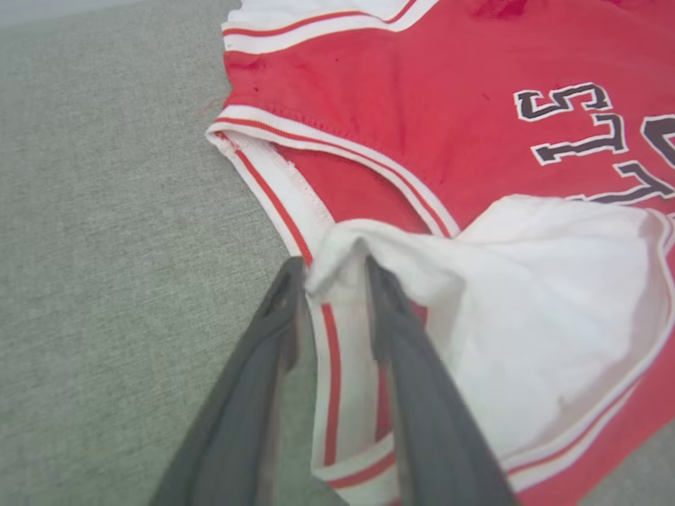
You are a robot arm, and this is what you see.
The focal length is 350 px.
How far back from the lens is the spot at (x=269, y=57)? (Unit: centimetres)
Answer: I'd estimate 18.9 cm.
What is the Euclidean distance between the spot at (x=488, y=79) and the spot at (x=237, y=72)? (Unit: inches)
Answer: Close to 5.7 in.
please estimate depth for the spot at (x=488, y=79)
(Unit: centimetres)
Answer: Close to 19.8 cm.
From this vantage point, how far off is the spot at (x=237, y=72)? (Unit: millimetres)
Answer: Estimated at 185 mm.
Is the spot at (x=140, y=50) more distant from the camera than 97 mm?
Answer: Yes
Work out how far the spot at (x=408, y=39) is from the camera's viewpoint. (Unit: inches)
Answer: The camera is 8.2 in from the spot at (x=408, y=39).
